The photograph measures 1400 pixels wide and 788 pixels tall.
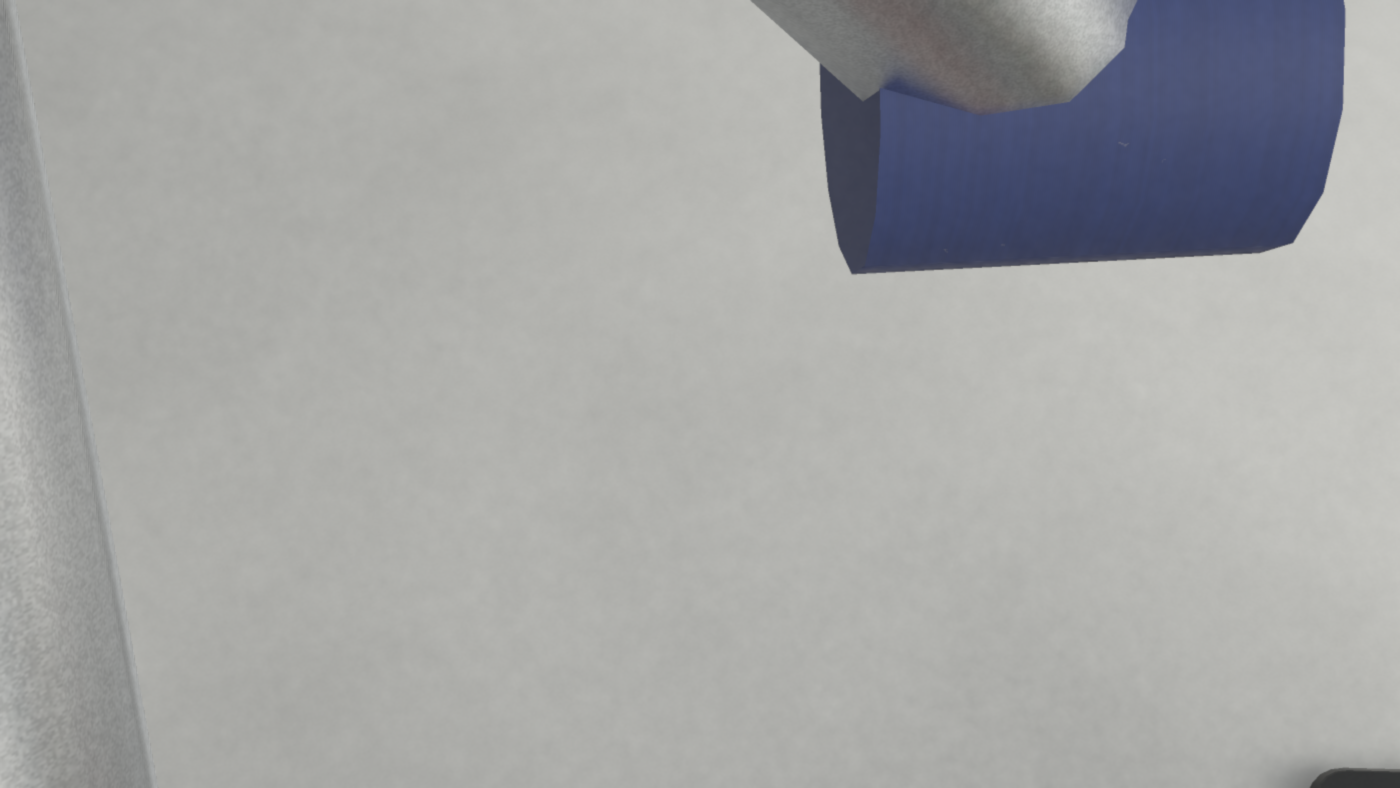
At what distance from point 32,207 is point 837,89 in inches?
5.98

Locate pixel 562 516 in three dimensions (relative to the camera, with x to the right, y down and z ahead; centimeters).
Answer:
(-3.7, 3.3, 48.4)

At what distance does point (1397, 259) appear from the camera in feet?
1.815

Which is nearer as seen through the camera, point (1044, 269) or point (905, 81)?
point (905, 81)

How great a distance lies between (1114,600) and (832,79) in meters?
0.230

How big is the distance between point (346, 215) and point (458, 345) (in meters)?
0.068

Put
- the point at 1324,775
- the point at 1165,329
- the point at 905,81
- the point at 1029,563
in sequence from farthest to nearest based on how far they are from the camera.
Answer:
1. the point at 1165,329
2. the point at 1029,563
3. the point at 1324,775
4. the point at 905,81

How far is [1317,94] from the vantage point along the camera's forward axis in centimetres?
24.5

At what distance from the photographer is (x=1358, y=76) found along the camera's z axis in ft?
2.008

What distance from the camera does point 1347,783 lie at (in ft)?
1.392

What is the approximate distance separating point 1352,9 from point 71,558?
1.893 feet

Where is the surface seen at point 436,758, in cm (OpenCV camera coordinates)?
(-6.4, 8.9, 43.5)

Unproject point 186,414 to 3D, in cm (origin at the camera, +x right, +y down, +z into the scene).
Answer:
(-14.6, 0.6, 50.7)

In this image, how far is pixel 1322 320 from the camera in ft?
1.758

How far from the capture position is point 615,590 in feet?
1.537

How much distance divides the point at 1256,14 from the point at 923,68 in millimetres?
48

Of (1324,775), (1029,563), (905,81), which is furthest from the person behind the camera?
(1029,563)

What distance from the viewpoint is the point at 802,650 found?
457mm

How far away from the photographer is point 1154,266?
1.805 ft

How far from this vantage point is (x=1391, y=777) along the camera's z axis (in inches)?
16.75

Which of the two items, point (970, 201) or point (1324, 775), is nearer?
point (970, 201)

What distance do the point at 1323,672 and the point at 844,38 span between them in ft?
0.949
